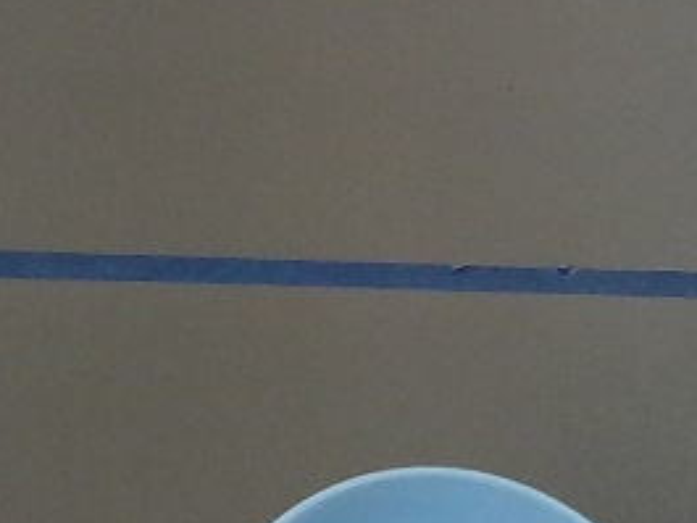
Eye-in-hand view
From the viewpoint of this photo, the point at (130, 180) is 36 cm away.
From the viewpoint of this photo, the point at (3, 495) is 29 cm away.
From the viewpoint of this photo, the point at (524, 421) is 32 cm away.
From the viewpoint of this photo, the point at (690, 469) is 31 cm away.
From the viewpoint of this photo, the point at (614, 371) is 33 cm away.
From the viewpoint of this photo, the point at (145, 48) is 40 cm away.
